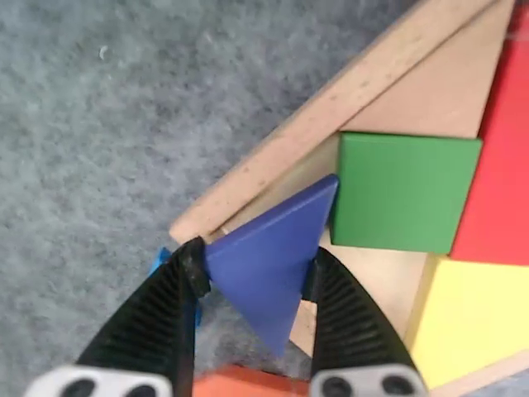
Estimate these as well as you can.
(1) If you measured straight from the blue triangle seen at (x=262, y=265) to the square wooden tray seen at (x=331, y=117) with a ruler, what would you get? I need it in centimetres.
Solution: I get 4.9 cm.
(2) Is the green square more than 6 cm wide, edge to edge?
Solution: Nope
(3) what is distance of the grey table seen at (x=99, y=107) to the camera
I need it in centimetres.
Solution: 11.3 cm.
